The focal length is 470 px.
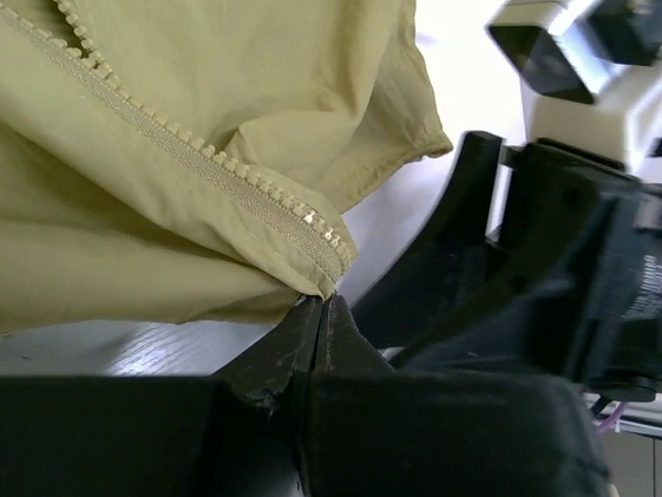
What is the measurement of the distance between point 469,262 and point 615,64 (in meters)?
0.098

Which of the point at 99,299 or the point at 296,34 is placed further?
the point at 296,34

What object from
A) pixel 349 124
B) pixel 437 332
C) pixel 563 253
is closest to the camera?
pixel 563 253

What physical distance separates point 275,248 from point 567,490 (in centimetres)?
10.6

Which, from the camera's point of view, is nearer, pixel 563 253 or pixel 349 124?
pixel 563 253

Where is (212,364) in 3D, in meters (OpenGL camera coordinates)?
(-0.043, -0.042, -0.168)

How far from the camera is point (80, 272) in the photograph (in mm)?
112

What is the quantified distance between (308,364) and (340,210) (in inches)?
5.71

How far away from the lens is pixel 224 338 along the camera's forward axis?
17.2 cm

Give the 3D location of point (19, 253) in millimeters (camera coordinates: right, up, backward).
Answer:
(-72, -1, -107)

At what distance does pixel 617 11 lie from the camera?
0.149 m

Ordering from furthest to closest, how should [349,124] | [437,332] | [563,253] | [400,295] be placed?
[400,295]
[349,124]
[437,332]
[563,253]

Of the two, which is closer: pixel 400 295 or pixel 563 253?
pixel 563 253

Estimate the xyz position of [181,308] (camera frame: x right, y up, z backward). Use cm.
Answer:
(-4.1, -1.6, -12.6)

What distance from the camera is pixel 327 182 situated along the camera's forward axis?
0.723ft

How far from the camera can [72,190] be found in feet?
0.378

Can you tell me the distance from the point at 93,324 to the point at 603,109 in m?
0.186

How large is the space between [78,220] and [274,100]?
8.8 centimetres

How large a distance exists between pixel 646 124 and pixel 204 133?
153 millimetres

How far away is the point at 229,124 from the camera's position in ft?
0.530

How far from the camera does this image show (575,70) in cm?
16.5

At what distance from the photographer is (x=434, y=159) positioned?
0.344 metres

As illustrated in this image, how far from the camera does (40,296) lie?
0.359ft
